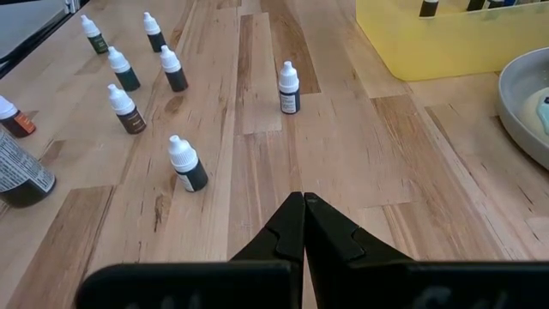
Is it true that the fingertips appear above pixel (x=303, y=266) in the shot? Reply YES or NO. YES
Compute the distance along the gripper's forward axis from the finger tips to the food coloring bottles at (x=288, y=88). 16 centimeters
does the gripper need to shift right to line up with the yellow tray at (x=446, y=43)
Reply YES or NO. YES
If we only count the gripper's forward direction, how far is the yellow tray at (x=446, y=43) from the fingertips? 18 centimeters
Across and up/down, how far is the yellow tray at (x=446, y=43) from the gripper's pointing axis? right: 15 centimeters, up: 6 centimeters
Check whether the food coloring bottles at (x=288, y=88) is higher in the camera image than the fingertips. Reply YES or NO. YES
